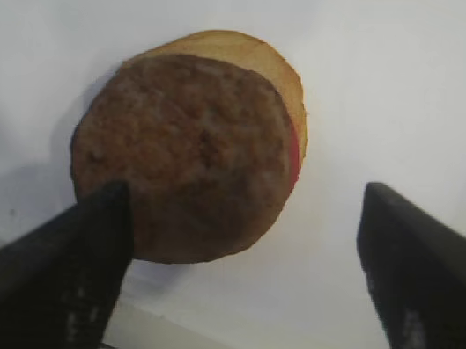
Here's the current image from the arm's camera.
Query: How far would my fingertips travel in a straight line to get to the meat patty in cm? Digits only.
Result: 5.6
